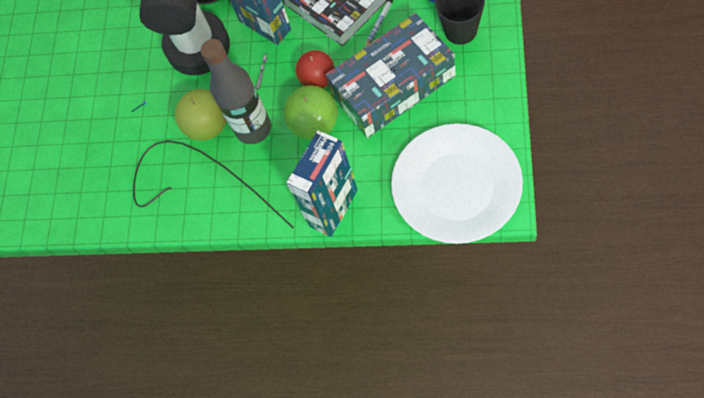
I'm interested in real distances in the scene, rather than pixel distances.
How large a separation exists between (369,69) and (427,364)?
1011mm

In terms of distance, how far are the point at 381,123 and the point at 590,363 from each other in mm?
1027

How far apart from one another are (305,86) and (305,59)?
0.053 metres

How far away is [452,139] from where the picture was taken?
1.292m

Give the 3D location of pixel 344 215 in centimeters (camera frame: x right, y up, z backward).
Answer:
(-1.2, -2.5, -128.3)

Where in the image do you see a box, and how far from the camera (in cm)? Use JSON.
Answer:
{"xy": [391, 75], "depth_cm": 128.3}

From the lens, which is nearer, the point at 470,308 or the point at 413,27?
the point at 413,27

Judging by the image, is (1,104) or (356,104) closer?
(356,104)

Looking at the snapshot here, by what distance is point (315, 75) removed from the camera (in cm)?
132.3

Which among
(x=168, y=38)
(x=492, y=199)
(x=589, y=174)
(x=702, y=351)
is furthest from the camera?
(x=589, y=174)

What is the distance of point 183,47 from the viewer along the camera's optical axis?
53.93 inches

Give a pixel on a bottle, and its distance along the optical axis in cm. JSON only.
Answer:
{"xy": [236, 95], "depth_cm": 121.6}

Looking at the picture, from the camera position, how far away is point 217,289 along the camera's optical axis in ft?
7.345

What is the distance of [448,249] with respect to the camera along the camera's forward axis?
2197 mm

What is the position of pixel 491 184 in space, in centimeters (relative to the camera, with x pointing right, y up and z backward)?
(20.5, 2.1, -126.6)

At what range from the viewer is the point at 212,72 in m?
1.180

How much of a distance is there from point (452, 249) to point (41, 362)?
1.091 meters

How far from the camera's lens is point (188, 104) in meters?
1.305

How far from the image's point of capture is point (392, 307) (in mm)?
2160
